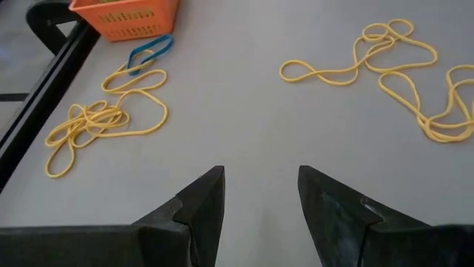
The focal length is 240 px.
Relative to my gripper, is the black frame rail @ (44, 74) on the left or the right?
left

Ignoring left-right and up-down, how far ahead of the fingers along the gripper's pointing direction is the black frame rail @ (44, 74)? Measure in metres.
0.197

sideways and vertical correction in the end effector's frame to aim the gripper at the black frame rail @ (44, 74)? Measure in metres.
0.245 to the left and 0.027 up

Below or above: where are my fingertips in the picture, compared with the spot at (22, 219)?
above

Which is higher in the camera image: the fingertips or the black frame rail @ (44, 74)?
the black frame rail @ (44, 74)

